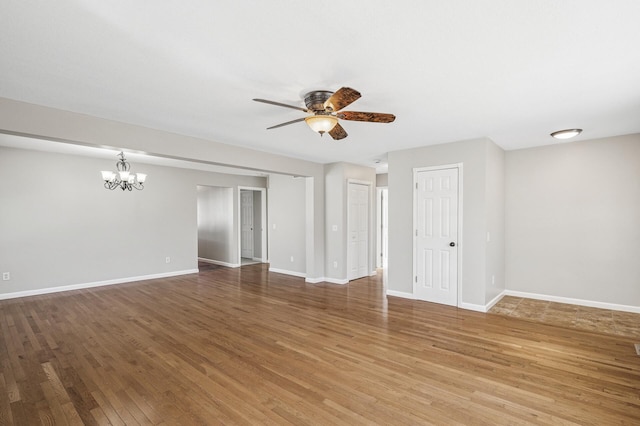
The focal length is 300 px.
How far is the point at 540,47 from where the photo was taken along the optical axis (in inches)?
80.7

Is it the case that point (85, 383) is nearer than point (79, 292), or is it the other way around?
point (85, 383)

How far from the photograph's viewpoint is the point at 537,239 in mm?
5074

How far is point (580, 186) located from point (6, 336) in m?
8.04

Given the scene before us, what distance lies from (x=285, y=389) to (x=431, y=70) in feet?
9.19

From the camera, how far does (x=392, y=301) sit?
5020 millimetres

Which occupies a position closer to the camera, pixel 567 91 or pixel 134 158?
pixel 567 91

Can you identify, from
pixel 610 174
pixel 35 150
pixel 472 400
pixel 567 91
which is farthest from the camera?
pixel 35 150

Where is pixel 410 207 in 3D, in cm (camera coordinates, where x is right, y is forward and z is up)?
(152, 512, 9)

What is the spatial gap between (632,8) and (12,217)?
26.1 ft

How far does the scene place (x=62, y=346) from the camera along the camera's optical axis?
3.32 meters

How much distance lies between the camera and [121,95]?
285 cm

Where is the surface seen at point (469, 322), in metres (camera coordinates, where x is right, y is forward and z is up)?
(1.98, 4.03, -1.45)

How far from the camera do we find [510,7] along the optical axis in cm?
166

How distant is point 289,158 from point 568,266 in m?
5.00

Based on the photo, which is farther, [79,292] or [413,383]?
[79,292]

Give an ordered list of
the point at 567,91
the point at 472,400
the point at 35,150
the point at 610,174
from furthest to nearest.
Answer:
the point at 35,150 > the point at 610,174 > the point at 567,91 > the point at 472,400

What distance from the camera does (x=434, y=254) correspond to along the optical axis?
192 inches

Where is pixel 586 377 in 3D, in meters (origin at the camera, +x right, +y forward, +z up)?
(2.32, 2.65, -1.43)

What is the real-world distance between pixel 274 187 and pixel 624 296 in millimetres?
6812

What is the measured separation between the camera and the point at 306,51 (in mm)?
2086

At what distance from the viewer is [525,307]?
15.3 feet

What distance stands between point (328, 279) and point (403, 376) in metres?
3.97
